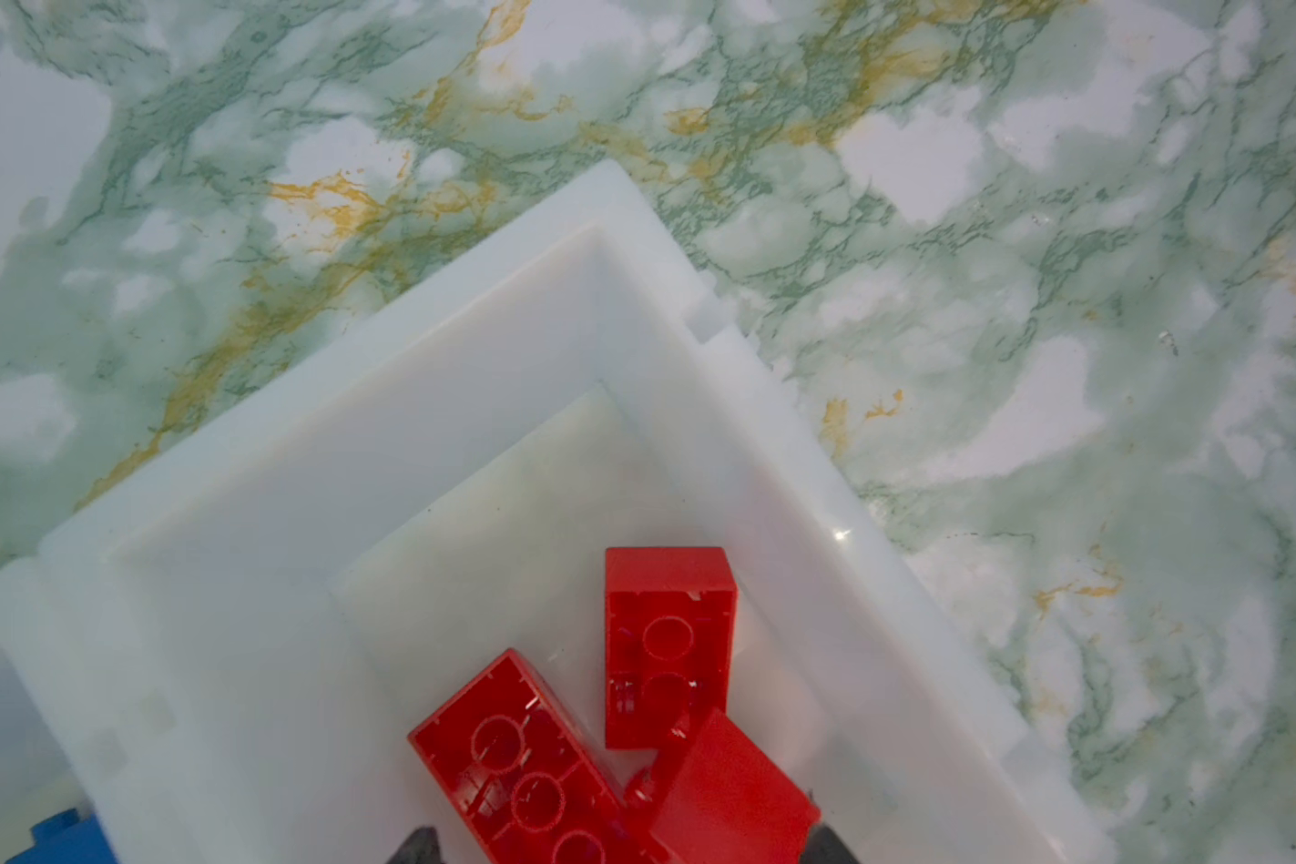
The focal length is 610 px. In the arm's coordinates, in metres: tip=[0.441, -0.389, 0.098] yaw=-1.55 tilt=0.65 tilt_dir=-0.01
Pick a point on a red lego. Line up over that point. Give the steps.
Red lego: pixel (515, 771)
Going straight down, the gripper lands at: (603, 776)
Offset right in the picture ≈ -0.022 m
Offset up in the picture ≈ 0.001 m
Picture right, in the arm's axes = (cos(yaw), sin(yaw)) = (cos(-1.55), sin(-1.55)) = (0.021, -1.000)
Picture up, in the arm's axes = (-sin(yaw), cos(yaw)) = (1.000, 0.021)
Move = offset right · picture right + offset up · picture up = -0.022 · (0.021, -1.000) + 0.001 · (1.000, 0.021) = (0.001, 0.022) m
Target = tip + move = (0.441, -0.389) + (0.001, 0.022) = (0.442, -0.367) m
Length of the move = √(0.001² + 0.022²) = 0.022 m
Lined up before moving (within 0.02 m)? 0.022 ≥ 0.02, so no
